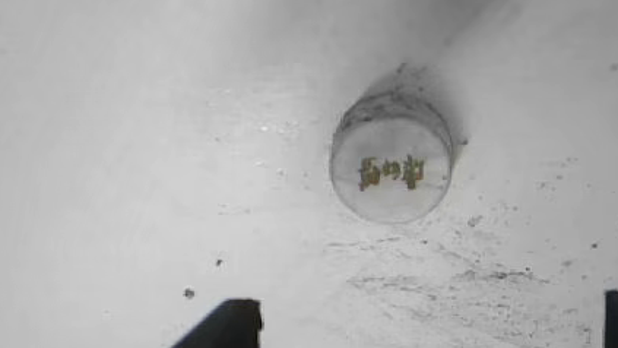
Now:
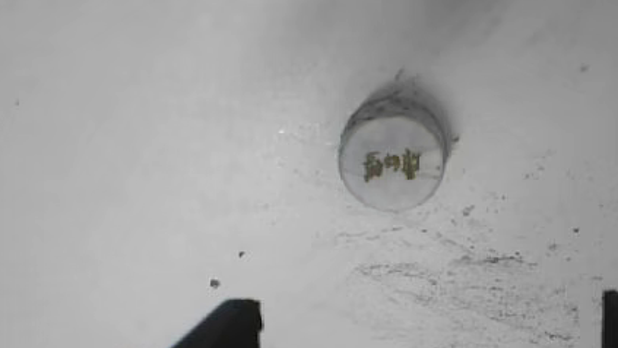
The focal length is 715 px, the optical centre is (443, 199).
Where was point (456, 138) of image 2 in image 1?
[465, 141]
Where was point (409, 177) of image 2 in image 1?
[411, 187]
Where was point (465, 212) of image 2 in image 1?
[471, 223]
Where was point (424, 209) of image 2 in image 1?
[425, 219]
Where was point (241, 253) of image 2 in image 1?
[219, 261]
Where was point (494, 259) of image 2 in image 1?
[501, 274]
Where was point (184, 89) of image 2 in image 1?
[153, 79]
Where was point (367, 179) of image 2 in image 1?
[362, 187]
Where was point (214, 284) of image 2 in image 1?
[188, 294]
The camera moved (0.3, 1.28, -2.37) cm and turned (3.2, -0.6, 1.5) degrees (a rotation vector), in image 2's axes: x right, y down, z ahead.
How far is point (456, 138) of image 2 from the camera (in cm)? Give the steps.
In image 1: (465, 141)
Lens distortion: small
With the camera's turn undone = (465, 141) rotated by (-3.2, 0.6, -1.5) degrees = (471, 180)
Shift in y = 180 - 138 = 42 px
Pixels from centre = 180 - 199 = -19 px
Depth = (focal length * move down - pixels from centre * move ahead) / shift = (715 * 1.28 - (-19) * (-2.37)) / 42 = (915.2 - 45.03) / 42 = 870.17 / 42 = 20.7 cm
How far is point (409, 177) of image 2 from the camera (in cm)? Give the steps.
In image 1: (411, 187)
Lens distortion: small
With the camera's turn undone = (411, 187) rotated by (-3.2, 0.6, -1.5) degrees = (419, 228)
Shift in y = 228 - 177 = 51 px
Pixels from centre = 228 - 199 = 29 px
Depth = (focal length * move down - pixels from centre * move ahead) / shift = (715 * 1.28 - 29 * (-2.37)) / 51 = (915.2 - (-68.73)) / 51 = 983.93 / 51 = 19.3 cm
